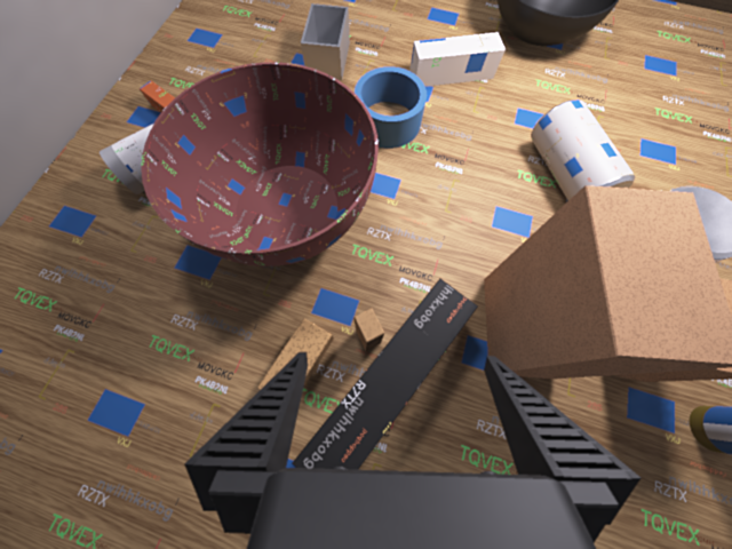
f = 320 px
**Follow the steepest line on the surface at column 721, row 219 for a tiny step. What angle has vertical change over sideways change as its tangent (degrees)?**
0

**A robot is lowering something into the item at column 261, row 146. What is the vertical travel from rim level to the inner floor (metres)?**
0.109

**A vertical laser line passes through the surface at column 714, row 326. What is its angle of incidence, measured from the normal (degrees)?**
0

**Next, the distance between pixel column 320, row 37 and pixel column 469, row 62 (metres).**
0.235

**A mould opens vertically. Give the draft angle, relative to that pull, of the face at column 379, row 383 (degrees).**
90

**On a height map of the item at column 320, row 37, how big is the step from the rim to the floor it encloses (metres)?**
0.048

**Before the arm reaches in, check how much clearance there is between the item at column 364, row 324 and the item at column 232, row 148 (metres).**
0.071

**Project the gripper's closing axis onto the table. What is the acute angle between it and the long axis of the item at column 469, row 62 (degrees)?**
10

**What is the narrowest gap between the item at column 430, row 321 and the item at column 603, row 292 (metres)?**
0.027

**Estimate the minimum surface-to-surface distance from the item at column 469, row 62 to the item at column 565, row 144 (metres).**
0.122

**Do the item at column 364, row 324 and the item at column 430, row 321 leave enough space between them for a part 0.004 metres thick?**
yes

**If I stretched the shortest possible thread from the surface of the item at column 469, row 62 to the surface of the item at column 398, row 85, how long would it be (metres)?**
0.030

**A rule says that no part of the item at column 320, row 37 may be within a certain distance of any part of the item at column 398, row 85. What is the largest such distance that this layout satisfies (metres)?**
0.057

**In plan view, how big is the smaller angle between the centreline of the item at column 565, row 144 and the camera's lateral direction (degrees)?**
73

